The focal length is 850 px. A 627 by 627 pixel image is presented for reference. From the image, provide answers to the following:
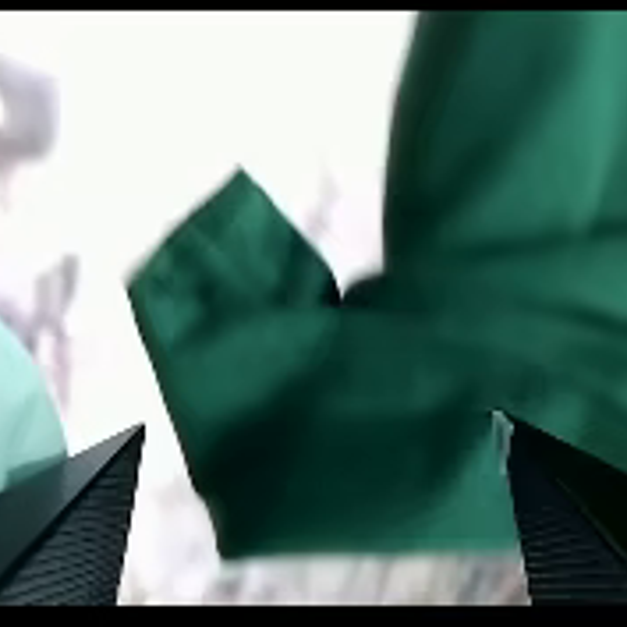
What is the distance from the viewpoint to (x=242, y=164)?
0.184m

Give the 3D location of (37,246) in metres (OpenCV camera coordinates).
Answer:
(-0.053, -0.013, 0.165)

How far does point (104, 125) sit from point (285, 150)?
41 mm

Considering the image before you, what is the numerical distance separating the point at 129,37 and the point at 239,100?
26 mm

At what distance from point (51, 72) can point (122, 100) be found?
14mm

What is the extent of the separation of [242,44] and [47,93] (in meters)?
0.042

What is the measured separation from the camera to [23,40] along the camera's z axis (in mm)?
157

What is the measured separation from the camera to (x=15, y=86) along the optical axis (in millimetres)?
158

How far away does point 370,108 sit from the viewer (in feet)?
0.648

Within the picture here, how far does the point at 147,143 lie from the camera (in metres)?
0.172

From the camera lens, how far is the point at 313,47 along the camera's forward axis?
7.36 inches

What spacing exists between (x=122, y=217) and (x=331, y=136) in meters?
0.052

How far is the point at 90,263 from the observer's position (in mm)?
171

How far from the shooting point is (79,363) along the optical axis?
17.3cm

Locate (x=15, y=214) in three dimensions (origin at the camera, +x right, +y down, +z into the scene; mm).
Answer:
(-56, -19, 162)

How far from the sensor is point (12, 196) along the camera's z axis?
16.1cm

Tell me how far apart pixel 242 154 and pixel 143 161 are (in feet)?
0.073

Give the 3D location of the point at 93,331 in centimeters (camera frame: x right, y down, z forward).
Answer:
(-4.5, 0.4, 17.4)
